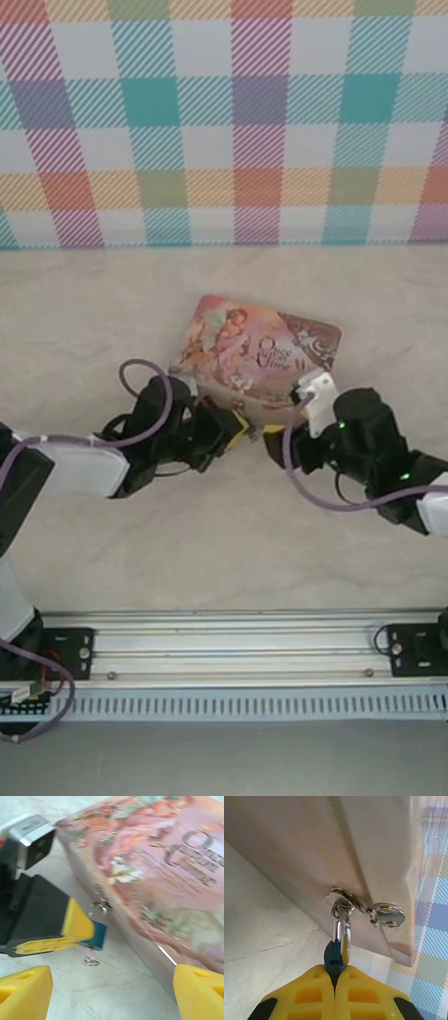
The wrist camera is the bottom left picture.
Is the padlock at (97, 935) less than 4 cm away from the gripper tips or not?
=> no
